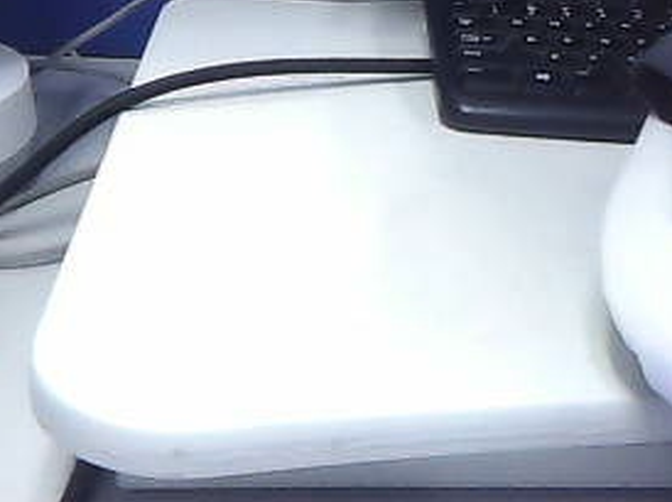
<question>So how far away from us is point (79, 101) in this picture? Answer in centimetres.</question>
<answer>It's about 67 cm away.</answer>
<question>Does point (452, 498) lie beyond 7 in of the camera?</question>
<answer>Yes.</answer>
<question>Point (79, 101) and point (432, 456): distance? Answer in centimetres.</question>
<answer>42 cm or so.</answer>
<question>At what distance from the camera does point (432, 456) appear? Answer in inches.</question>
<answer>The depth is 13 in.</answer>
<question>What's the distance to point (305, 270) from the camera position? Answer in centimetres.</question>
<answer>Depth: 39 cm.</answer>
